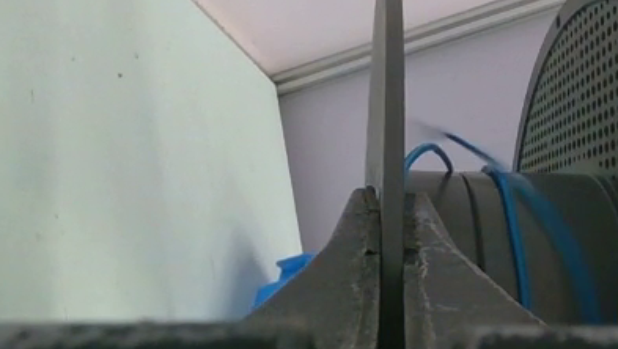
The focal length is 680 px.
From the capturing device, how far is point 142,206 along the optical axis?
564mm

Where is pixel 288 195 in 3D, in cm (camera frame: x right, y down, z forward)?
(-2.4, 2.7, 90.6)

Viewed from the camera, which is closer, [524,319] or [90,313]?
[524,319]

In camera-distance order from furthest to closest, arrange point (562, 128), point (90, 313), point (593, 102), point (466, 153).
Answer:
point (466, 153) > point (90, 313) > point (562, 128) > point (593, 102)

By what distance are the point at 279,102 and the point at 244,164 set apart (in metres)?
0.272

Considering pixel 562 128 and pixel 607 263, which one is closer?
pixel 607 263

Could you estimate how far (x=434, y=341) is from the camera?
0.072 metres

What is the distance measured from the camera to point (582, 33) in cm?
19.5

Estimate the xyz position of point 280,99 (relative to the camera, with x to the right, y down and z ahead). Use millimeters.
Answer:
(-40, -114, 1042)

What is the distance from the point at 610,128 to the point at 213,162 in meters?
0.563

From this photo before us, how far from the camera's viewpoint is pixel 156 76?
25.55 inches

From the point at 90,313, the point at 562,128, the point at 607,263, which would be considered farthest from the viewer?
the point at 90,313

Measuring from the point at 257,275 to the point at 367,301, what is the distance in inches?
25.71

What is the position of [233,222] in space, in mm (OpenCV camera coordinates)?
(-75, 48, 719)

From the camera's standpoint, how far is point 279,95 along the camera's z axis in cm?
104.2

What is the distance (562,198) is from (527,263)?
0.024 metres

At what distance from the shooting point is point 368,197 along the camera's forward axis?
0.139 m

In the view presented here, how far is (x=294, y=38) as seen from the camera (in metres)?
0.936

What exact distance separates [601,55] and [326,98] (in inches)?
33.02

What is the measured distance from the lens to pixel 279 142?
92.9 cm

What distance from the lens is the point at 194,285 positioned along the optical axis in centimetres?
60.5

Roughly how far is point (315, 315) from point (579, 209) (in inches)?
4.44
